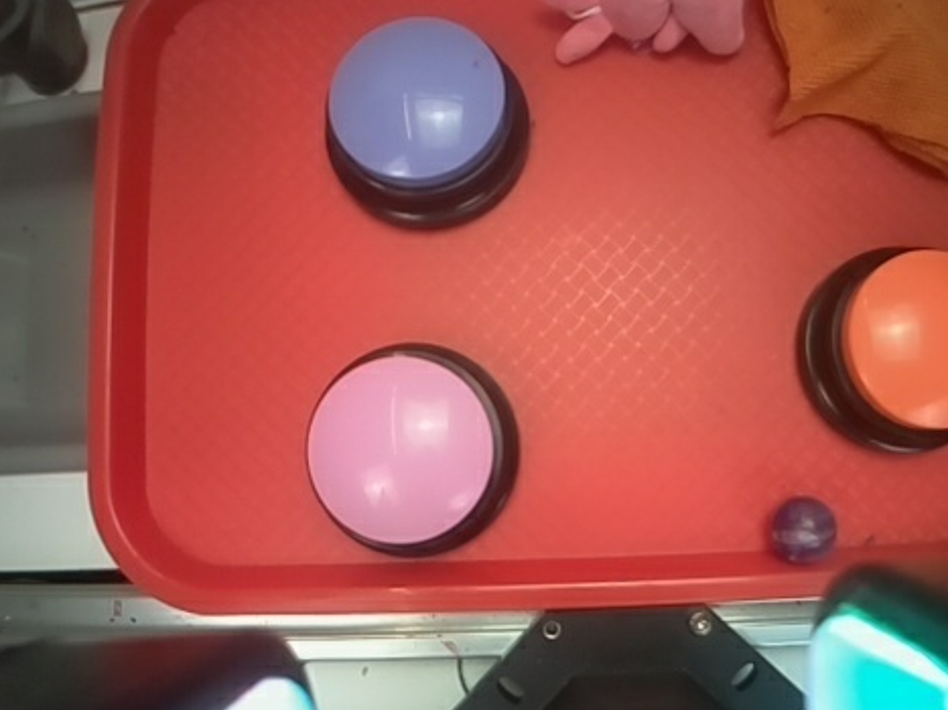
Operator: A guess about which side of the purple ball the pink button located at (402,451) is on turned out correct. Which side was guessed, left or right?
Robot: left
Operator: If a report wrongly lists one of the pink button located at (402,451) or the purple ball as the larger, which one does it list?
Robot: the purple ball
Operator: Which side of the image, right or left, is nearer to the orange button located at (930,343)?
Robot: right
Operator: If this photo were printed on thin paper and held up to a light, would the purple ball look to the left or right of the lavender-blue button located at (425,114) when seen from the front?
Robot: right
Operator: If the camera image is displayed rotated a half-turn, which side, left or right, would the orange button located at (930,343) be on relative to the lavender-blue button located at (425,114)?
Robot: left
Operator: Splitting the image down the middle, would the right piece hold more or less of the orange cloth located at (871,49) than the left piece?
Robot: more
